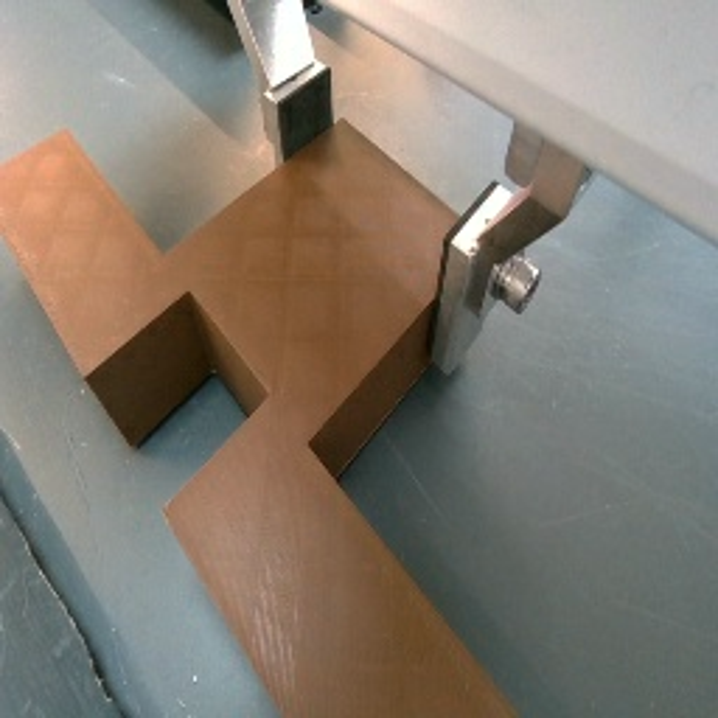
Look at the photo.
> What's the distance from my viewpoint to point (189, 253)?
About 134 millimetres.
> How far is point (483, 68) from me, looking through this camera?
About 71 millimetres.
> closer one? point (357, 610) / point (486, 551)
Point (357, 610).
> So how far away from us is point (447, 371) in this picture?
About 140 millimetres.
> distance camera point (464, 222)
About 115 millimetres.
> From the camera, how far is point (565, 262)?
About 167 millimetres.
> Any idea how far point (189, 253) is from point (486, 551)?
About 110 millimetres.
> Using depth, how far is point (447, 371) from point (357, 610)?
About 68 millimetres.
